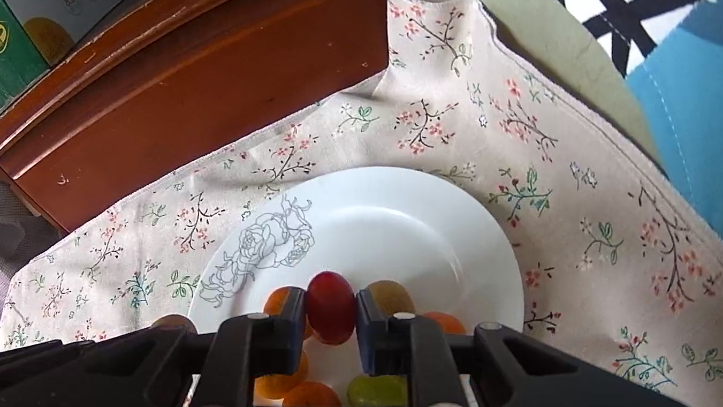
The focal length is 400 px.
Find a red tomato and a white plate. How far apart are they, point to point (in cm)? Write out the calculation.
Red tomato: at (332, 304), depth ≈ 14.1 cm
White plate: at (376, 223), depth ≈ 25.9 cm
Offset in the image plane ≈ 3.9 cm
Depth offset = 25.9 − 14.1 = 11.8 cm
Total distance = √(offset in the image plane² + depth offset²) = √(3.9² + 11.8²) = 12.4 cm
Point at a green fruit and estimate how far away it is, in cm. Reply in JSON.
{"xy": [367, 392], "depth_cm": 16.9}
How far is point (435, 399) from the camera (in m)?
0.062
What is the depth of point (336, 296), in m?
0.142
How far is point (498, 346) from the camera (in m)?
0.078
